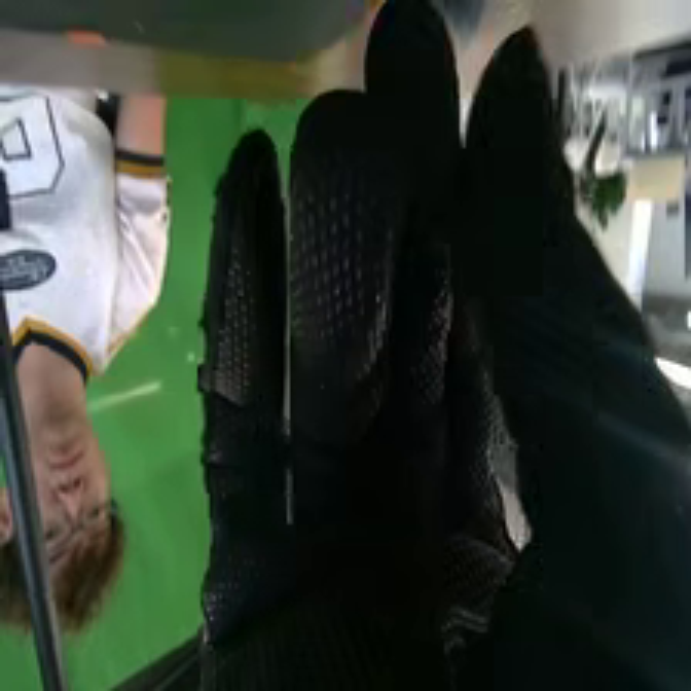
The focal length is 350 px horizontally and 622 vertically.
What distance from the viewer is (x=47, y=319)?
2.075ft

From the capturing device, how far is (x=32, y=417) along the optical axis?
635mm

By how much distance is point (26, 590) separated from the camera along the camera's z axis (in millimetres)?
336

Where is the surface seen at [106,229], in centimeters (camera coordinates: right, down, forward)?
(-46.1, -12.1, 65.7)

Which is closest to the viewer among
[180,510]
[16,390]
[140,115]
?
[16,390]

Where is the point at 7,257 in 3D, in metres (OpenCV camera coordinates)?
(-0.578, -0.081, 0.586)

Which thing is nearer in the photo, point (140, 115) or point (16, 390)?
point (16, 390)

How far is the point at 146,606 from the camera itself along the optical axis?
44.89 inches

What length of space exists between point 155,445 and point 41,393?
0.466m

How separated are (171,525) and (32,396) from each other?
23.68 inches

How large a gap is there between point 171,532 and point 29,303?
67.7 cm

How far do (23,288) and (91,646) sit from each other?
2.512 feet

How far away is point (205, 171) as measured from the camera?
99.4 centimetres

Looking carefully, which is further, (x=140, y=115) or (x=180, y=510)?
(x=180, y=510)

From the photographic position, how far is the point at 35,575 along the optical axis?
0.334m

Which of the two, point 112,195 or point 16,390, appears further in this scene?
point 112,195

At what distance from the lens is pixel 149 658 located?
3.809 ft

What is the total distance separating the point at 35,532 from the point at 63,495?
417 mm

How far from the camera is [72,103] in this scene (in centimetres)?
61.2

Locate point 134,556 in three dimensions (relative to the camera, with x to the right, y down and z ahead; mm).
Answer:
(-684, 383, 1100)

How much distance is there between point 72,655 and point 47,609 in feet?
3.104

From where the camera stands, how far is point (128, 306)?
28.00 inches

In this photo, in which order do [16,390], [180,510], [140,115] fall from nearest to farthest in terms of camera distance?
[16,390] → [140,115] → [180,510]
